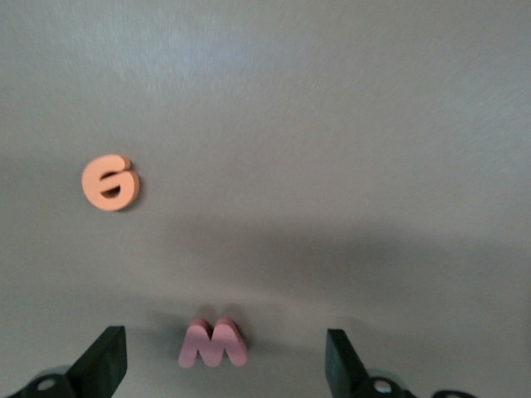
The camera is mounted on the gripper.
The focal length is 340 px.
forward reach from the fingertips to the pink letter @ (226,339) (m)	0.010
